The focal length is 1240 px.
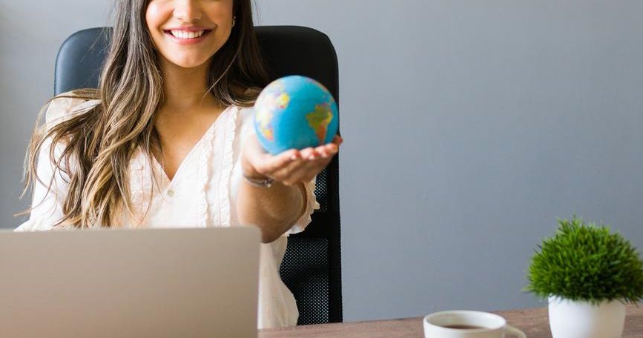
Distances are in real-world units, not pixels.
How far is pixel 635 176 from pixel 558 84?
0.35 metres

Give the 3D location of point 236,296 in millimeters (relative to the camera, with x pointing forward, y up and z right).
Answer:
(1272, -131, -88)

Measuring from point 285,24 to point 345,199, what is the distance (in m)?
0.46

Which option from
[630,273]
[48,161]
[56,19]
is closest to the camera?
[630,273]

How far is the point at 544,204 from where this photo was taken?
3.29 meters

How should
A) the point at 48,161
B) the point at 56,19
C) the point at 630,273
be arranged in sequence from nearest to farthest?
1. the point at 630,273
2. the point at 48,161
3. the point at 56,19

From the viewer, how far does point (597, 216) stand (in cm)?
334

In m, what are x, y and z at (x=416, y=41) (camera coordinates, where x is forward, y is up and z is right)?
(3.13, 0.32, 0.24)

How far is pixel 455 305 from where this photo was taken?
3258 mm

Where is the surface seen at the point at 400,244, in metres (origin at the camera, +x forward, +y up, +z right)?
(3.18, -0.19, 0.20)

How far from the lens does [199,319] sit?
50.2 inches

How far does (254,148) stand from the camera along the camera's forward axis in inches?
63.7

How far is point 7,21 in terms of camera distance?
111 inches

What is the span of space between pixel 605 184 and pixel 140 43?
1.75 m

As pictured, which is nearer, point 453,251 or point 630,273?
point 630,273

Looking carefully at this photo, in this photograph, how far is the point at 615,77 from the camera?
10.9ft

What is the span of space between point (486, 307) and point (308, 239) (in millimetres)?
1351

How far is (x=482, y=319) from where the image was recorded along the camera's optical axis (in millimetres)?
1462

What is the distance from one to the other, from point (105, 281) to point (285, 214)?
25.0 inches

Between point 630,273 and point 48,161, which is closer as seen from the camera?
point 630,273

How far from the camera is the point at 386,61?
3114 mm

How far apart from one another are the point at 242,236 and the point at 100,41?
850 millimetres

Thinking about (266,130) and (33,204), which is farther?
(33,204)
